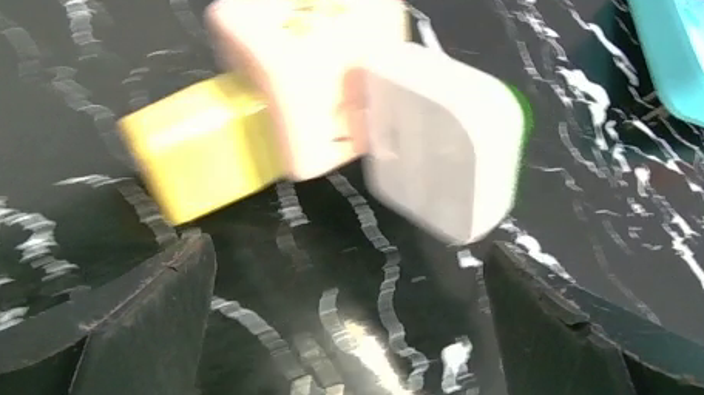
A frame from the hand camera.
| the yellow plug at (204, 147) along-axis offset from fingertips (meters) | 0.060 |
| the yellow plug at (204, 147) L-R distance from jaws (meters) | left 0.051 |
